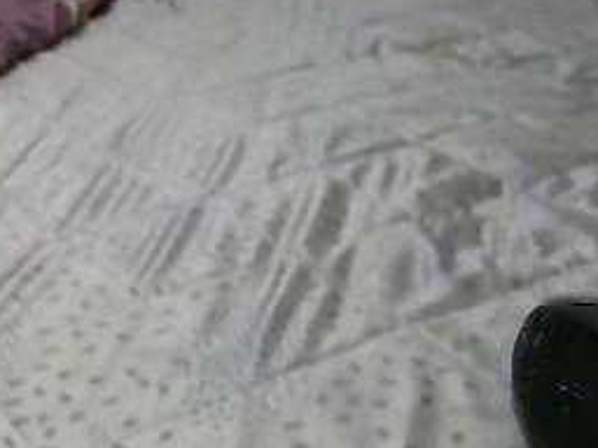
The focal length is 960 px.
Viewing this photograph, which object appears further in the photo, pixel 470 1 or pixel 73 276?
pixel 470 1

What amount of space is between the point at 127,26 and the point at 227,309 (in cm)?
56.3

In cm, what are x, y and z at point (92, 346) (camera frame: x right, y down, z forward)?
(-10.2, 6.0, 45.5)

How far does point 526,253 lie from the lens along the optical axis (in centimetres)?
55.9

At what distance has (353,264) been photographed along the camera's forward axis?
53.6 centimetres

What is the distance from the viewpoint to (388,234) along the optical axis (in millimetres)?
570

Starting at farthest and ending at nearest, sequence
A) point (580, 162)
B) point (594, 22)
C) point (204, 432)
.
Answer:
point (594, 22) → point (580, 162) → point (204, 432)

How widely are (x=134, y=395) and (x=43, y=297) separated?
104mm

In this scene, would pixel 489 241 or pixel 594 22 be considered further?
pixel 594 22

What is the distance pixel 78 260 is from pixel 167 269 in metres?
0.054

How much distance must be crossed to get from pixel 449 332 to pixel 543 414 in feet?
1.241

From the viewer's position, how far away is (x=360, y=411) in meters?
0.416

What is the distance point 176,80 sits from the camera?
823 mm

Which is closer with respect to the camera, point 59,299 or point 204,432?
point 204,432

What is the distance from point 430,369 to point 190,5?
69.4 cm

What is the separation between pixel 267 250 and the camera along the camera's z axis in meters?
0.547

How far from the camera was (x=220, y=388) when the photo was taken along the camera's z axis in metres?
0.427

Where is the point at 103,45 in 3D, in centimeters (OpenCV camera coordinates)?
(-19.1, -17.4, 91.5)

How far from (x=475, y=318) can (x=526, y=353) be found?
1.278ft

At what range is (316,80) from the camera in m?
0.827

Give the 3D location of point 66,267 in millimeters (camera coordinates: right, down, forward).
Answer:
(-132, 25, 524)

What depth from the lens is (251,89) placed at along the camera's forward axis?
0.800 metres

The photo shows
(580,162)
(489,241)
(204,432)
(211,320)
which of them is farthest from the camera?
(580,162)
